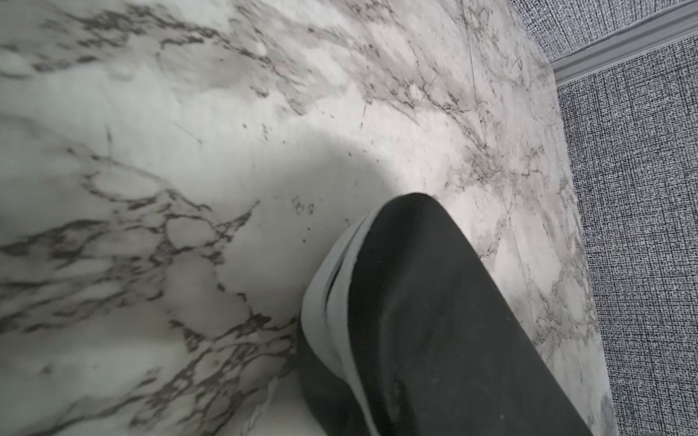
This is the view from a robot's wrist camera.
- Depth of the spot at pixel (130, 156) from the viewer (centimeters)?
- 8.7 cm
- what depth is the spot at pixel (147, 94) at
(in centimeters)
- 9.2 cm
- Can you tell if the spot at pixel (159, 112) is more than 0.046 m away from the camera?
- Yes
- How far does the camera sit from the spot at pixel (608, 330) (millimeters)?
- 570 mm
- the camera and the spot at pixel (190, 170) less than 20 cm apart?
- Yes
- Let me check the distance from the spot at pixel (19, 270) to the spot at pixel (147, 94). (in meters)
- 0.046 m
